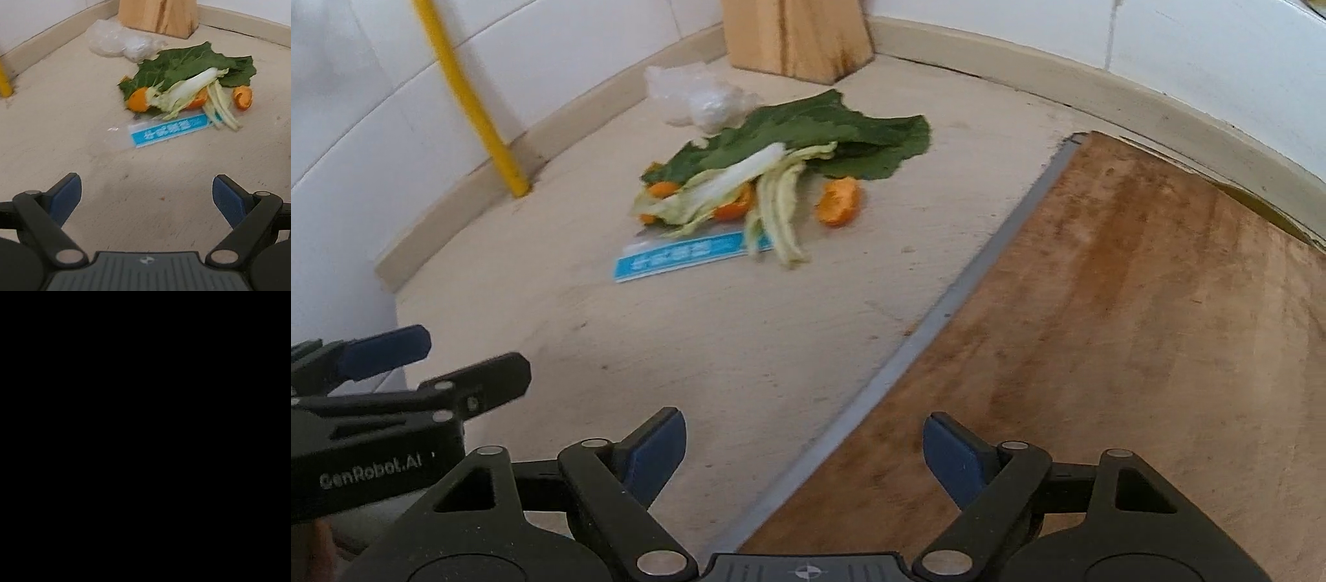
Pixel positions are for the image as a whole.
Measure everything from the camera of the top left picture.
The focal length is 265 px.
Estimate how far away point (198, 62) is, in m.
0.342
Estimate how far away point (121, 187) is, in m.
0.241
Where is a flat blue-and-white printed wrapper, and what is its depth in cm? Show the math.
Location: (165, 131)
Endpoints: (130, 137), (207, 117)
Span in pixels = √((207 - 130)² + (137 - 117)²) = 80 px
Actual span ≈ 9.3 cm
Distance from the camera = focal length · actual span / span in pixels = 265 · 9.3 / 80 = 30.8 cm
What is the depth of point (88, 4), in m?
0.509
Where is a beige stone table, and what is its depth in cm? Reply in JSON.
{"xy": [31, 140], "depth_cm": 28.8}
